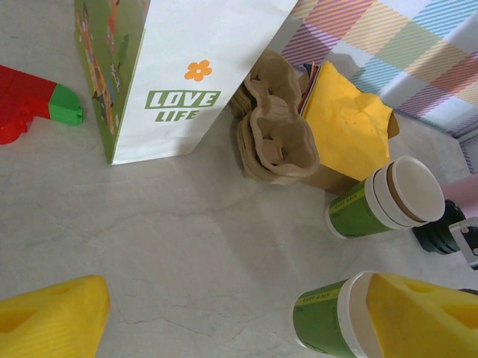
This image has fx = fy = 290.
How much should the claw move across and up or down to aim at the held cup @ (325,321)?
4 inches right; 7 inches down
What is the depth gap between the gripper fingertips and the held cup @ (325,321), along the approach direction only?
5 inches
